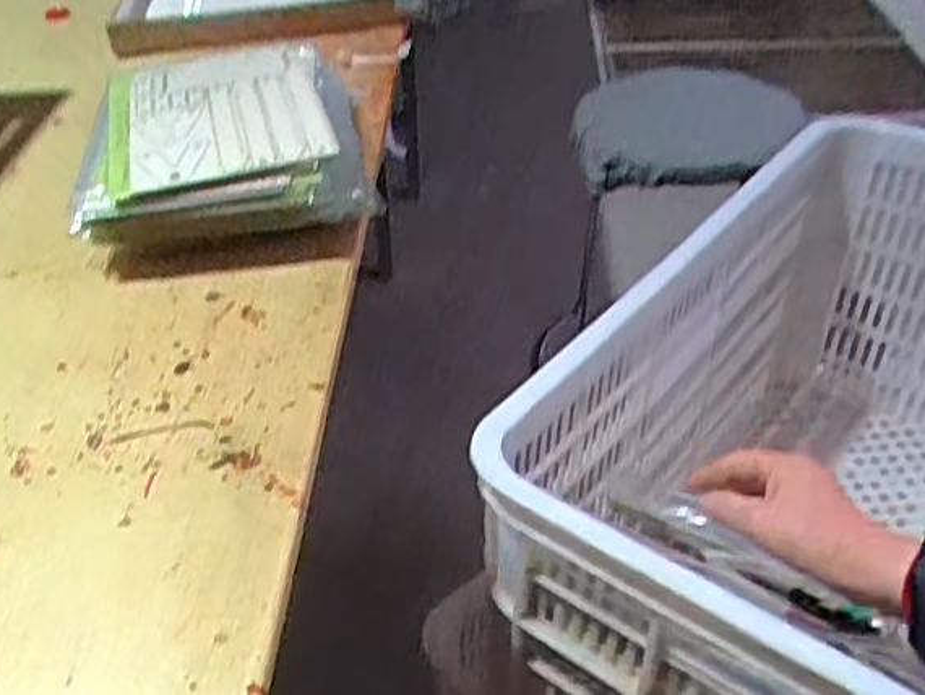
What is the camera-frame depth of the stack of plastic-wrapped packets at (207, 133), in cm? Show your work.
Opposite edges: (70, 231), (378, 192)
Real size across the line of sight ≈ 22.1 cm
Size in the image = √((378 − 70)² + (231 − 192)²) = 310 px
Focal length ≈ 940 px
Depth = focal length × real size ÷ size in the image = 940 × 22.1 ÷ 310 = 67.0 cm
